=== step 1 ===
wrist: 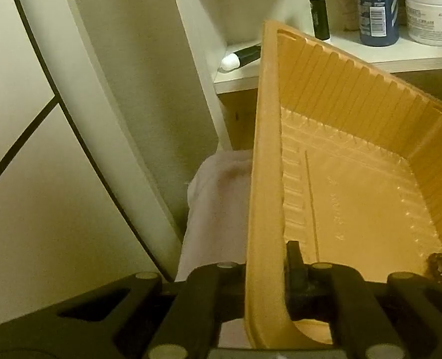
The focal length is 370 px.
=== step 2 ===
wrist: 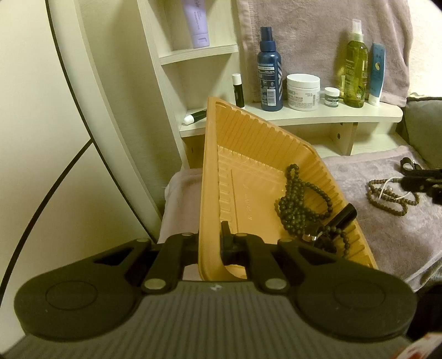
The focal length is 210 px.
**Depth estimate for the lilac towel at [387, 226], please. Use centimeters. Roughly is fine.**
approximately 23 cm

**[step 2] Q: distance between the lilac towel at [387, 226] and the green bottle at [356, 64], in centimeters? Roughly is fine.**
approximately 29 cm

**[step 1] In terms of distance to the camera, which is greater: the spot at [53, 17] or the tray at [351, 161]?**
the spot at [53, 17]

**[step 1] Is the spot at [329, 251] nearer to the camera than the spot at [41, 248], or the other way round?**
the spot at [329, 251]

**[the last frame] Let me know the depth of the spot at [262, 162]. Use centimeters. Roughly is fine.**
approximately 34 cm

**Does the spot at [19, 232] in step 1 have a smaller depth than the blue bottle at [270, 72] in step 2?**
nope

